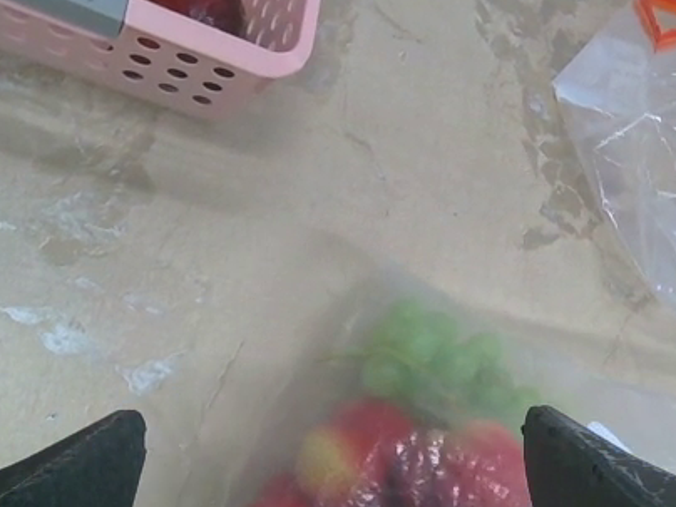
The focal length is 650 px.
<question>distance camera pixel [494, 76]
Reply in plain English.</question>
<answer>Depth: 41.3cm.</answer>
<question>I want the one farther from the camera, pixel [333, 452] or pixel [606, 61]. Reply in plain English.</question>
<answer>I'd go with pixel [606, 61].</answer>
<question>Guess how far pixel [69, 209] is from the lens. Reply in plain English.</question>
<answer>Roughly 27.9cm from the viewpoint.</answer>
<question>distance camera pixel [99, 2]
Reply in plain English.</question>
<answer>Looks like 21.7cm.</answer>
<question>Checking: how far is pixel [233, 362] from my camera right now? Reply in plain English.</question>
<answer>Depth: 29.7cm.</answer>
